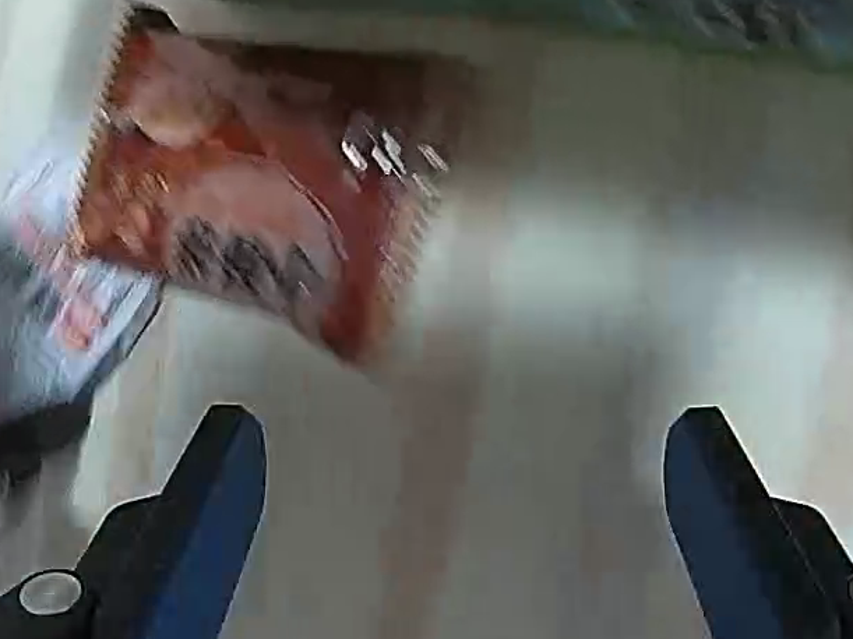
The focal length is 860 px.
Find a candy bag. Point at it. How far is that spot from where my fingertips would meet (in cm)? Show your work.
Where the fingertips would meet: at (472, 433), depth ≈ 12.9 cm
Candy bag: at (270, 177), depth ≈ 17.2 cm
Ahead = object depth - fingertip depth = 17.2 - 12.9 = 4.3 cm
Right of the fingertips ≈ -4.1 cm
Down from the fingertips ≈ -4.0 cm
Straight-line distance = sqrt(ahead^2 + right^2 + down^2) = sqrt(4.3^2 + (-4.1)^2 + (-4.0)^2) = 7.2 cm
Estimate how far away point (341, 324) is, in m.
0.165
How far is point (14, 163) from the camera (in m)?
0.207
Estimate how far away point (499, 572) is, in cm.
15.2
